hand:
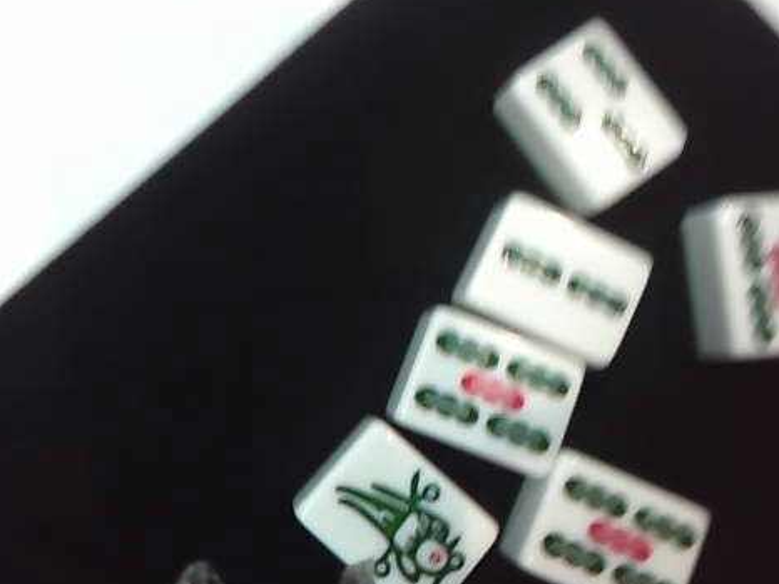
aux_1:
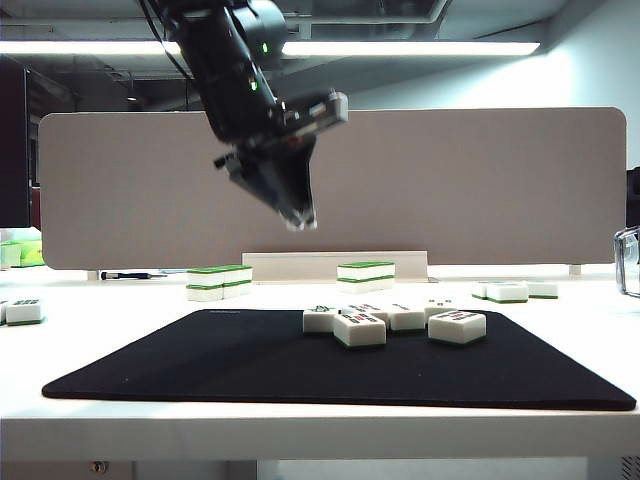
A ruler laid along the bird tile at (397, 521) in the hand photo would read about 1.8 inches.
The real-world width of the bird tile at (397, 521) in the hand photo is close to 1.2 inches.
